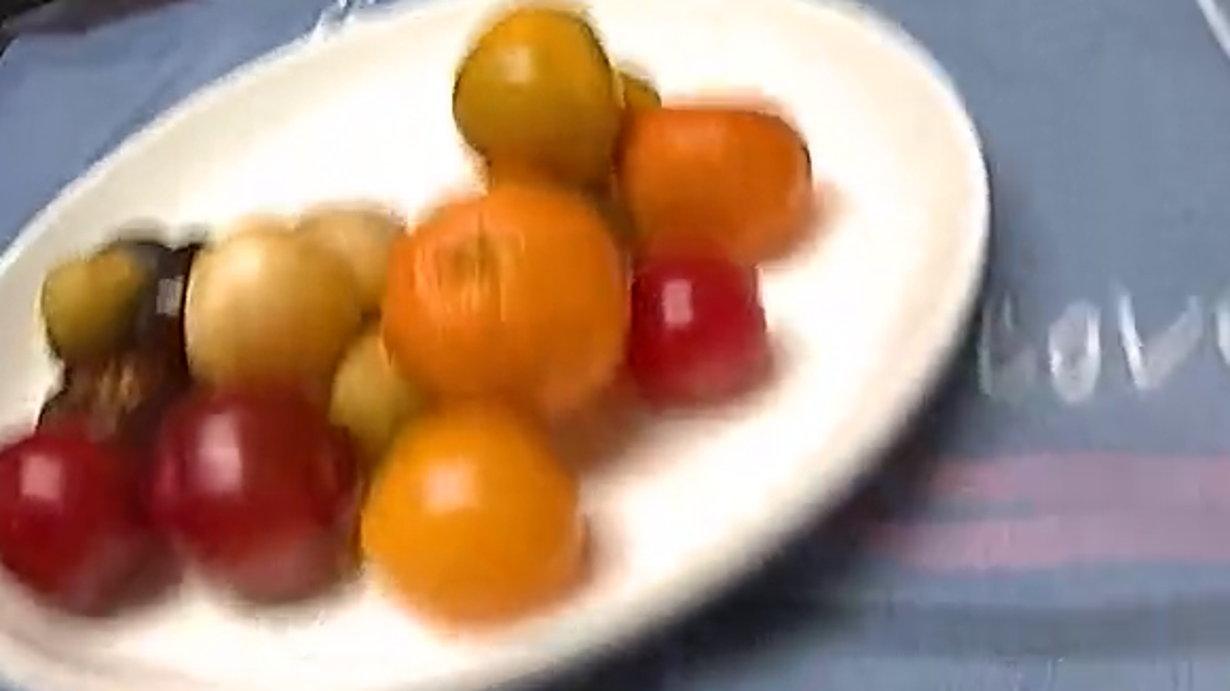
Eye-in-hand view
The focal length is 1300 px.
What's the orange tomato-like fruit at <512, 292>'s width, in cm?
4.4 cm
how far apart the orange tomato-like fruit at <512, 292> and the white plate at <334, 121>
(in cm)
17.3 cm
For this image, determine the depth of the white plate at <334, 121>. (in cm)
36.1 cm
